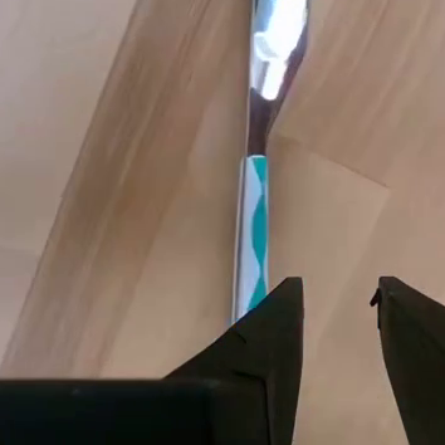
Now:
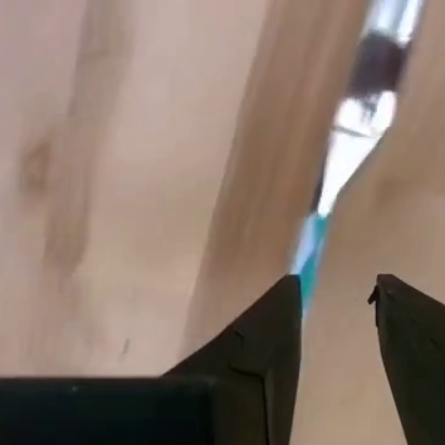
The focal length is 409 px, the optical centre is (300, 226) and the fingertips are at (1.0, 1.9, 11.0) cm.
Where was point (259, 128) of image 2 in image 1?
[146, 55]
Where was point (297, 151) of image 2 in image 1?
[188, 91]
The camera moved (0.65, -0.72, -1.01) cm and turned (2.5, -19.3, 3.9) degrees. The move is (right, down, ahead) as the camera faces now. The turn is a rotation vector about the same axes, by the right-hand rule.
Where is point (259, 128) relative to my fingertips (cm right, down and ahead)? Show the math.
Match in image 1: (146, 55)
Lens distortion: small
Without the rotation = (146, 55) rotated by (-2.5, 19.3, -3.9) degrees = (282, 92)
Disparity in y = 92 − 128 = -36 px
Pixels from centre = 92 − 226 = -134 px
Depth = (focal length × move down − pixels from centre × move ahead) / disparity = (409 × (-0.72) − (-134) × (-1.01)) / (-36) = (-294.48 − 135.34) / (-36) = -429.82 / (-36) = 11.9 cm
Right of the camera = (x − centre x) × depth / focal length = (259 − 300) × 11.9 / 409 = -1.2 cm
Down from the camera = (y − centre y) × depth / focal length = (128 − 226) × 11.9 / 409 = -2.9 cm
Offset = (right, down, depth) − fingertips = (-1.2, -2.9, 11.9) − (1.0, 1.9, 11.0) = (-2.2, -4.8, 0.9) cm
Between the fingers? no
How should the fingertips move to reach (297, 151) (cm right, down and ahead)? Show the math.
Match in image 1: (188, 91)
Lens distortion: small
Without the rotation = (188, 91) rotated by (-2.5, 19.3, -3.9) degrees = (321, 118)
Disparity in y = 118 − 151 = -33 px
Pixels from centre = 118 − 226 = -108 px
Depth = (focal length × move down − pixels from centre × move ahead) / disparity = (409 × (-0.72) − (-108) × (-1.01)) / (-33) = (-294.48 − 109.08) / (-33) = -403.56 / (-33) = 12.2 cm
Right of the camera = (x − centre x) × depth / focal length = (297 − 300) × 12.2 / 409 = -0.1 cm
Down from the camera = (y − centre y) × depth / focal length = (151 − 226) × 12.2 / 409 = -2.2 cm
Offset = (right, down, depth) − fingertips = (-0.1, -2.2, 12.2) − (1.0, 1.9, 11.0) = (-1.1, -4.1, 1.2) cm
Between the fingers? no
